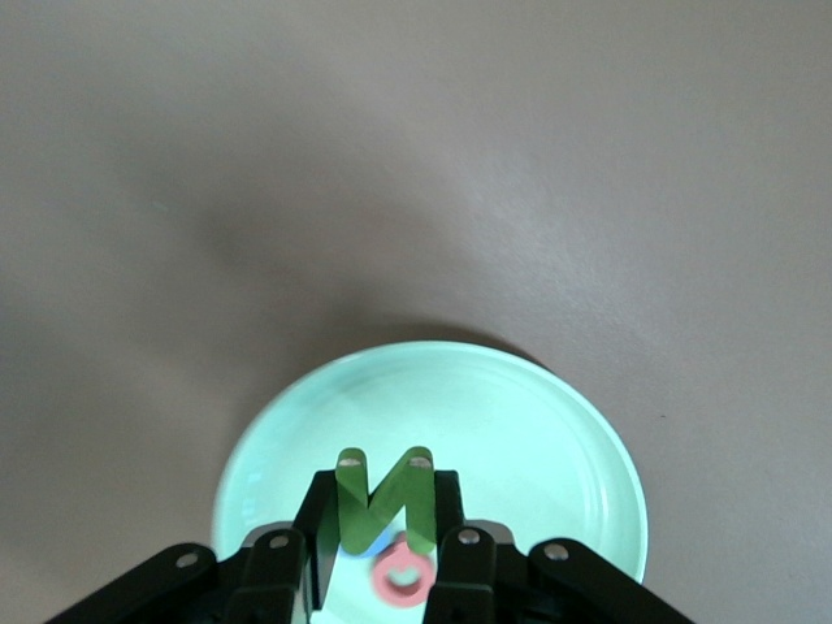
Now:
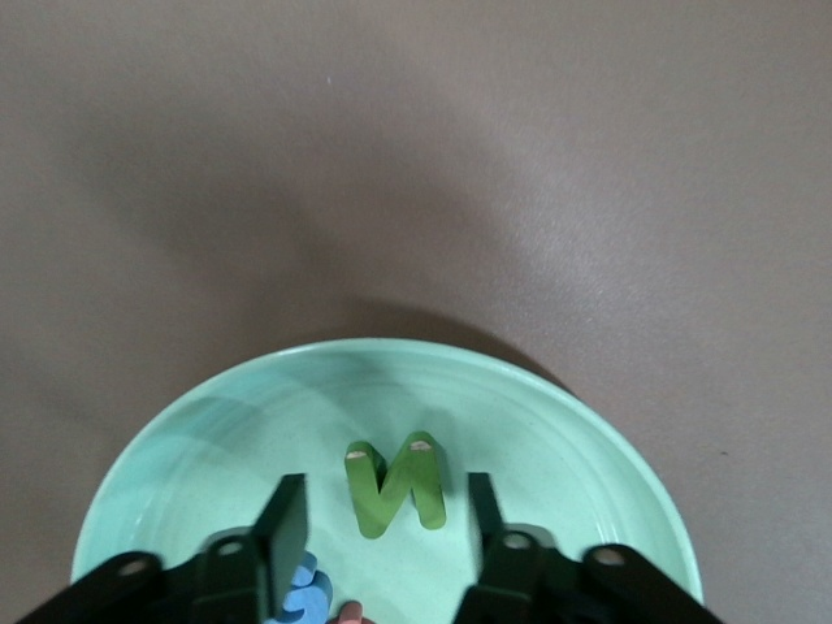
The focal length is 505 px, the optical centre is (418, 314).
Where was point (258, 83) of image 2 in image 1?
[338, 170]
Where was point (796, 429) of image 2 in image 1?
[711, 398]
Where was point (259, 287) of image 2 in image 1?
[337, 308]
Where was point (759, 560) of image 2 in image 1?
[691, 493]
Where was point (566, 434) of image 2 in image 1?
[552, 404]
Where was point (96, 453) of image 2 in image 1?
[218, 428]
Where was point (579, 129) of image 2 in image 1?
[555, 197]
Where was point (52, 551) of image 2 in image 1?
[183, 502]
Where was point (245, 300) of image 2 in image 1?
[327, 317]
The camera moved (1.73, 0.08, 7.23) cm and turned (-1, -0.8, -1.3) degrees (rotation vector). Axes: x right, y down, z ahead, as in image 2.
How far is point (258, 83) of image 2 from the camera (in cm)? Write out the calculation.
Match in image 1: (338, 170)
Lens distortion: small
With the camera's turn undone = (338, 170) rotated by (1, 0.8, 1.3) degrees = (348, 159)
Parallax in x = 348 - 258 = 90 px
Pixels from centre = 348 - 418 = -70 px
Depth = (focal length * move right - pixels from centre * move ahead) / parallax = (505 * 1.73 - (-70) * 7.23) / 90 = (873.65 - (-506.1)) / 90 = 1379.75 / 90 = 15.3 cm
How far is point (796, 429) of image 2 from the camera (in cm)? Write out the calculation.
Match in image 1: (711, 398)
Lens distortion: small
With the camera's turn undone = (711, 398) rotated by (1, 0.8, 1.3) degrees = (718, 396)
Parallax in x = 718 - 796 = -78 px
Pixels from centre = 718 - 418 = 300 px
Depth = (focal length * move right - pixels from centre * move ahead) / parallax = (505 * 1.73 - 300 * 7.23) / (-78) = (873.65 - 2169) / (-78) = -1295.35 / (-78) = 16.6 cm
